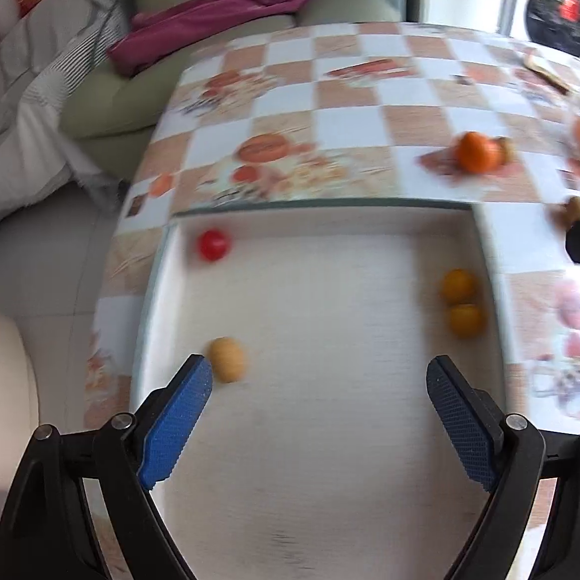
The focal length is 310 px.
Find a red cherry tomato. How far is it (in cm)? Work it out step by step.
Location: (213, 244)
Edges: (197, 253), (230, 236)
Span in pixels = √((230 − 197)² + (253 − 236)²) = 37 px
Real span ≈ 2.6 cm
Depth = focal length × real span ÷ span in pixels = 310 × 2.6 ÷ 37 = 21.8 cm
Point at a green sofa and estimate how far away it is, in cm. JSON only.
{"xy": [237, 32], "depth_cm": 57.6}
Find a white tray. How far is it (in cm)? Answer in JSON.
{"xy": [325, 433], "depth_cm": 15.8}
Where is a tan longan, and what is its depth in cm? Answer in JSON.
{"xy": [227, 359], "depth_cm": 16.1}
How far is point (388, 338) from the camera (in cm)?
17.8
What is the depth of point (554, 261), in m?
0.188
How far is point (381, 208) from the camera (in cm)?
18.8
